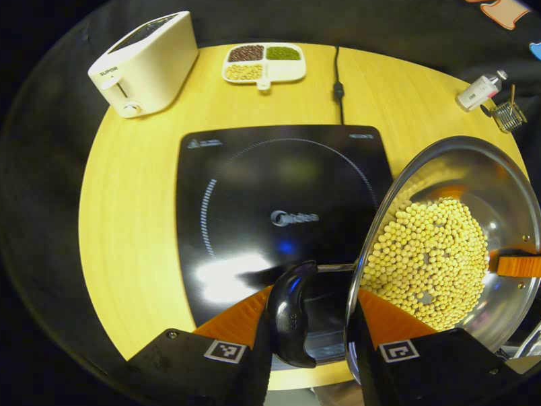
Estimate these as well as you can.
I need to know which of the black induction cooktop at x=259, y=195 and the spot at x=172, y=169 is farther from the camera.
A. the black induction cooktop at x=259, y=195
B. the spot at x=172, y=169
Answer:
B.
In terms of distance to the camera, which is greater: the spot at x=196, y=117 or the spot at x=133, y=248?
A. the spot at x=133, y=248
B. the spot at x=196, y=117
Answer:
B.
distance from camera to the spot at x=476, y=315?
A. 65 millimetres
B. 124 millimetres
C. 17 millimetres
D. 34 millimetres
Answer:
B.
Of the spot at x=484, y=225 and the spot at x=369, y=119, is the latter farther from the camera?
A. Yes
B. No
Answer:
A.
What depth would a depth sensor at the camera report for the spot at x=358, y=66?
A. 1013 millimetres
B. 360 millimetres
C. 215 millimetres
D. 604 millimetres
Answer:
B.
